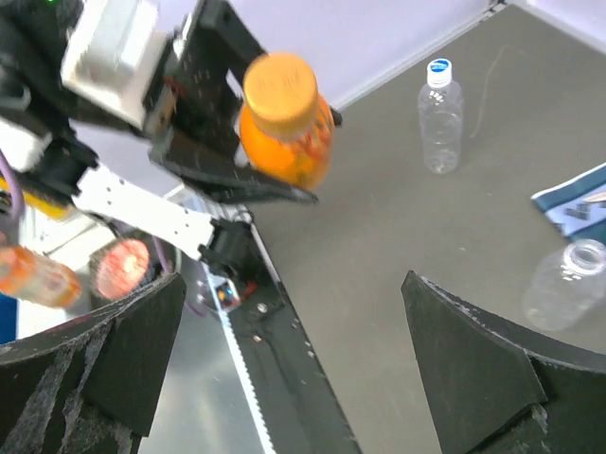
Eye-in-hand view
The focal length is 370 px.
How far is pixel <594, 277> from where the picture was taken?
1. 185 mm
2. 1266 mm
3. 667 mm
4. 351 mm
4.

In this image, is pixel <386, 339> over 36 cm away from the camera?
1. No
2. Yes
2.

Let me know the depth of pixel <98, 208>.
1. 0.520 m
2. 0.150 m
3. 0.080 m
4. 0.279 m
1.

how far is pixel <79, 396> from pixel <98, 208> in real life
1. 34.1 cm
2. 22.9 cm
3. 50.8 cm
3.

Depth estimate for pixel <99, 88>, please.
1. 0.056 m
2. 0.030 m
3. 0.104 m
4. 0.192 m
4.

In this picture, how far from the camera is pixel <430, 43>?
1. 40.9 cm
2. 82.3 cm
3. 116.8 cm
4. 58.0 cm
2.

